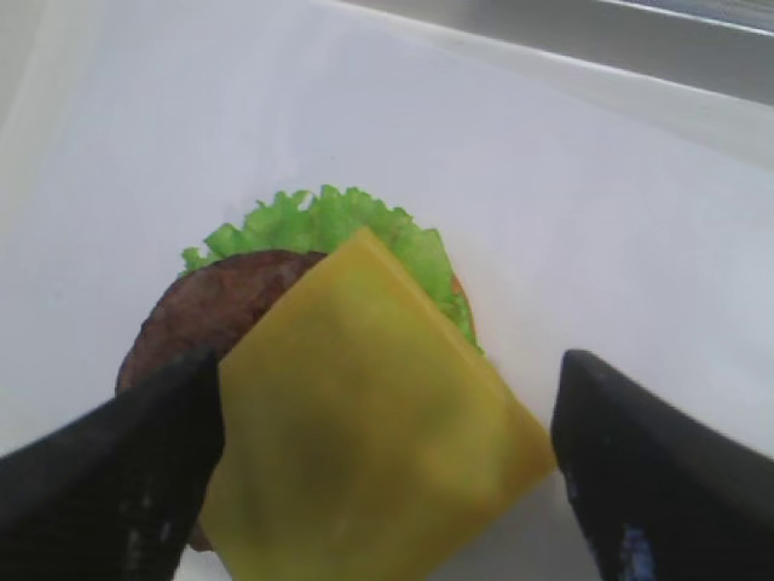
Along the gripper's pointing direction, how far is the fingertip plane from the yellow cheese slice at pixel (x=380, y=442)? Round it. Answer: 1 inch
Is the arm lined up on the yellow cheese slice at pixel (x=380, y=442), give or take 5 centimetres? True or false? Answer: true
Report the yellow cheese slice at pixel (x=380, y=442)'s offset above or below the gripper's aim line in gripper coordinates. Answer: 3.3 centimetres down
